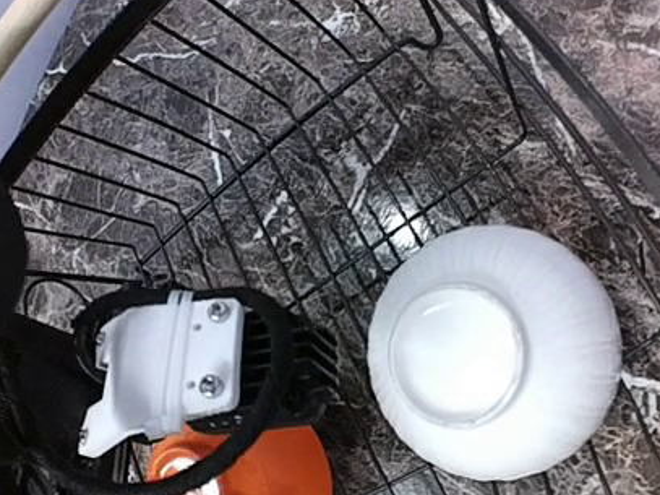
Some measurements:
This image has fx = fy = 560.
* **the bowl located at x=497, y=336 observed depth:** 19.2 centimetres
* **the bowl located at x=497, y=336 width, estimated:** 10.6 centimetres
